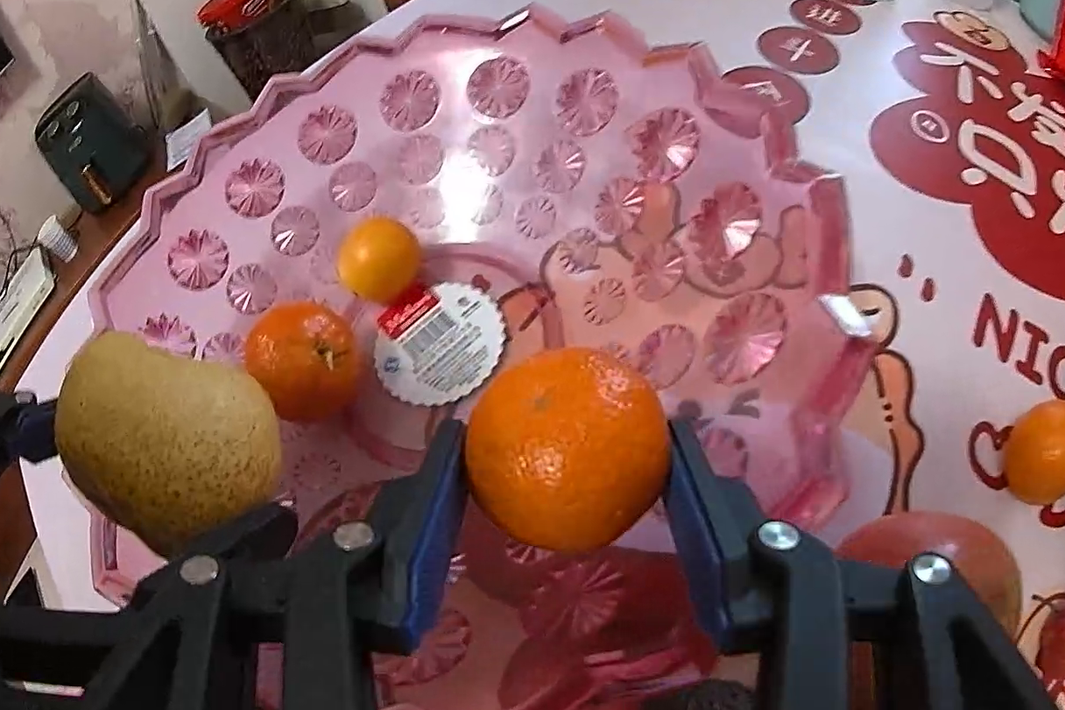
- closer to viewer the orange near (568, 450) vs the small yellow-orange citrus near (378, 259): the orange
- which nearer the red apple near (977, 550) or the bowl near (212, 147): the red apple
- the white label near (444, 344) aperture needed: 5.5 centimeters
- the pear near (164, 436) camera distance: 9.3 centimeters
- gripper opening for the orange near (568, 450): 4.1 centimeters
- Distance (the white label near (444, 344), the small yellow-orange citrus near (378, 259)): 4.3 centimeters
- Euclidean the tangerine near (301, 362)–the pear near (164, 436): 7.0 centimeters
